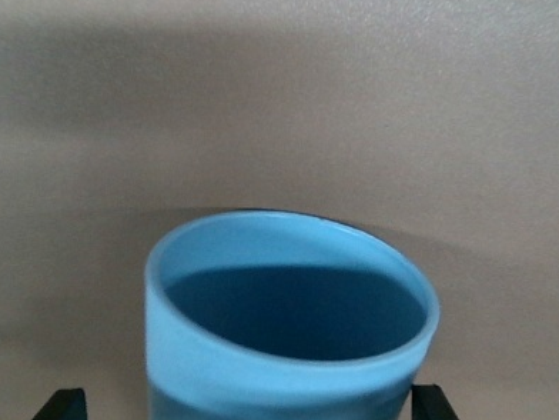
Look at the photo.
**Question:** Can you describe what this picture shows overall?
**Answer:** A light blue, open-topped cup stands in front of a plain greyish-brown background, with its lower part cut off by the frame. Two dark gripper tips show at the bottom edge, one on each side of it. Soft shadows fall across the background.

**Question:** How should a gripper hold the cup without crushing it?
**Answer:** Close gently on its opposite sides.

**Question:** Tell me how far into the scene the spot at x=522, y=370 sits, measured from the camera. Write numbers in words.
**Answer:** Nineteen centimetres

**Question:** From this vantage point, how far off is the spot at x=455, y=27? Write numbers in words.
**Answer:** Fifteen centimetres

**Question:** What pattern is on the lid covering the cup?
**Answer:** There's no lid; the cup is open.

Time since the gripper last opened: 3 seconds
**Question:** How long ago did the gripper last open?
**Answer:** 3 seconds ago

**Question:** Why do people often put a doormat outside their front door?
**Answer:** It lets visitors wipe dirt and water off their shoes before coming in.

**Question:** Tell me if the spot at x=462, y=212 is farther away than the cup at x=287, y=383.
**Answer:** Yes

